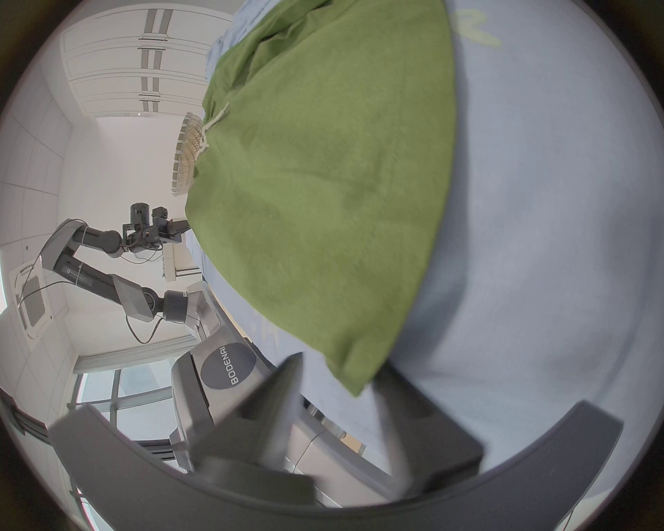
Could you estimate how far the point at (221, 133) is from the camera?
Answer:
14.5 cm
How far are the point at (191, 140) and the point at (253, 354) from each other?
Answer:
57.5 cm
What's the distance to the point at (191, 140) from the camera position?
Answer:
35.8 cm
